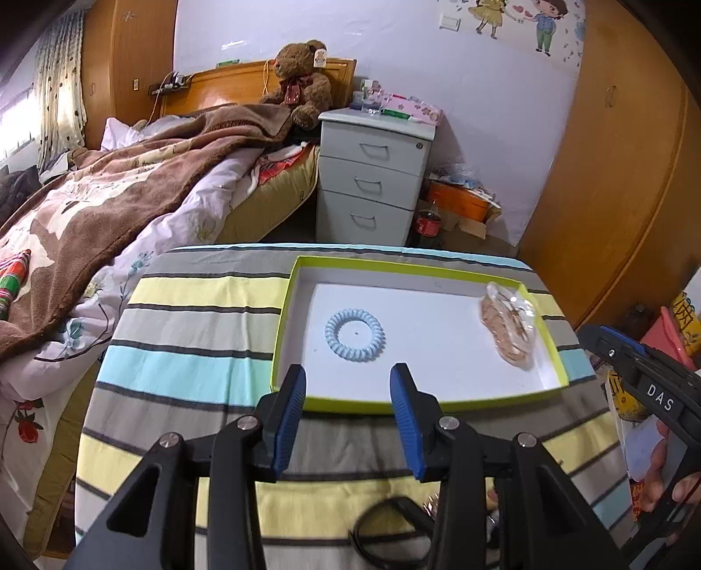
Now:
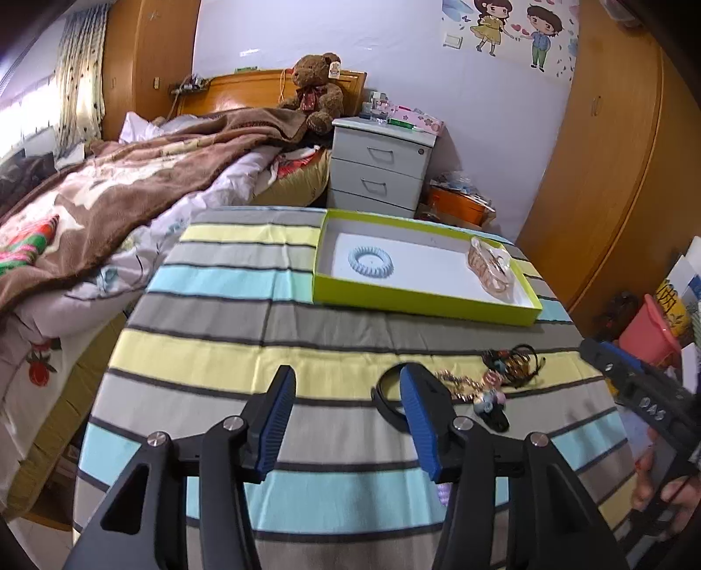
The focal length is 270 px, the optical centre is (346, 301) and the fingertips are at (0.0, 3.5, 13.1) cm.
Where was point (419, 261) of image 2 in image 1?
[419, 322]
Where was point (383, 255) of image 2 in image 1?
[372, 323]
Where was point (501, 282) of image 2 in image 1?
[523, 351]
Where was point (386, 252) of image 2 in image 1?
[376, 318]
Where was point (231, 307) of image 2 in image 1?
[183, 414]
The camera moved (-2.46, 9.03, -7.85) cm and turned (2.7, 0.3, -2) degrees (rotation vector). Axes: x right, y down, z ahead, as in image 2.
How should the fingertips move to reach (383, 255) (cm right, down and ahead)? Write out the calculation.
Match in image 1: (372, 323)
Lens distortion: small
With the camera's turn undone = (372, 323) rotated by (-2.7, -0.3, 2) degrees = (370, 337)
Parallax in y = 337 − 255 = 82 px
Pixels from centre = 337 − 301 = 36 px
Depth = (focal length × move down − pixels from centre × move ahead) / parallax = (270 × 9.03 − 36 × (-7.85)) / 82 = (2438.1 − (-282.6)) / 82 = 2720.7 / 82 = 33.2 cm
Right of the camera ≈ 4.6 cm
Down from the camera ≈ -5.8 cm
From the fingertips = (right, down, depth) − fingertips = (4.6, -5.8, 33.2) − (0.0, 3.5, 13.1) = (4.6, -9.3, 20.1) cm
Is that point where the fingertips would close? no
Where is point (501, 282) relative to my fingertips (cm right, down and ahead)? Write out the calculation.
Match in image 1: (523, 351)
Lens distortion: too large to triangulate
Estimated depth ≈ 29.9 cm
Right of the camera ≈ 19.6 cm
Down from the camera ≈ -2.4 cm
From the fingertips = (right, down, depth) − fingertips = (19.6, -2.4, 29.9) − (0.0, 3.5, 13.1) = (19.6, -5.9, 16.8) cm
Is that point where the fingertips would close? no
